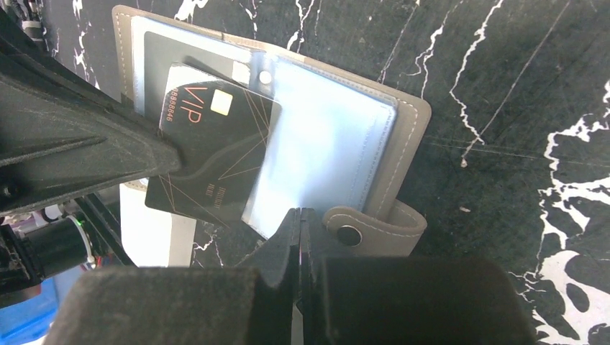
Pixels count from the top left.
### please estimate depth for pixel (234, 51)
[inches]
5.5

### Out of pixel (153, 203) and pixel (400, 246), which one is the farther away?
pixel (153, 203)

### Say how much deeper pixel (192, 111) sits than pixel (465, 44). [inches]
1.9

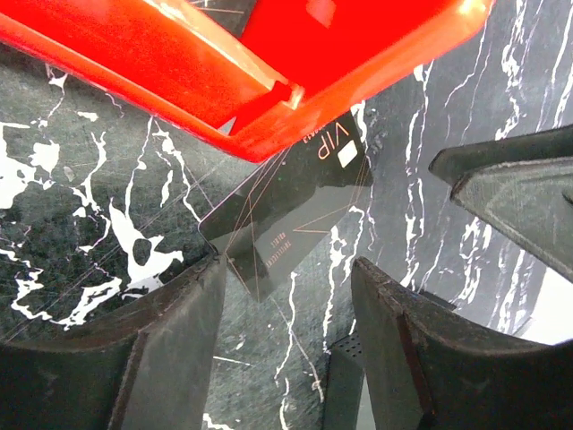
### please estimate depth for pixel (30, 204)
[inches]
4.1

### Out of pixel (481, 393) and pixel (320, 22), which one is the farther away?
pixel (320, 22)

